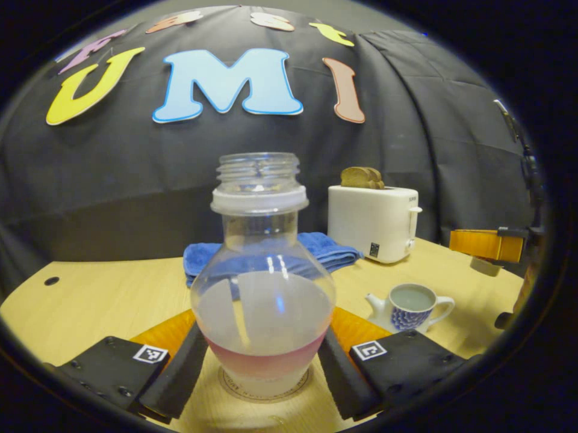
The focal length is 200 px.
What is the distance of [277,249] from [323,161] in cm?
44.5

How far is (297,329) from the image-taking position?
7.1cm

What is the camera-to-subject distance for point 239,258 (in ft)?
0.253

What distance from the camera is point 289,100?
0.418 meters

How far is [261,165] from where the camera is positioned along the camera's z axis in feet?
0.235

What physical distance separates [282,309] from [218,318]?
0.028 meters

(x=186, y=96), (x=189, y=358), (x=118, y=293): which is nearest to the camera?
(x=189, y=358)

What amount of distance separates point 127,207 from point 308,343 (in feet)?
1.544

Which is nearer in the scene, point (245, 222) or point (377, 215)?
point (245, 222)

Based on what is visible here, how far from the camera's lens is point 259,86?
0.384 metres

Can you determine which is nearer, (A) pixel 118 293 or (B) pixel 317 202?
(A) pixel 118 293

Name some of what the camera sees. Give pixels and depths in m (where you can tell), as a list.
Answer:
- worktop (110,297): 0.209 m
- water bottle (262,283)
- teapot (409,307)
- coaster (264,390)

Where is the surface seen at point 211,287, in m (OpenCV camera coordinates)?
(-0.033, 0.036, 0.073)

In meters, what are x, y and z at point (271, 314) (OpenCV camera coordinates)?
(-0.006, 0.045, 0.068)

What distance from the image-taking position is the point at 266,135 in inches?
16.45

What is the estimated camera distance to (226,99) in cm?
36.4

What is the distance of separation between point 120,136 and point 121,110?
9.3 centimetres

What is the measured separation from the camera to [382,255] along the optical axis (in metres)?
0.365
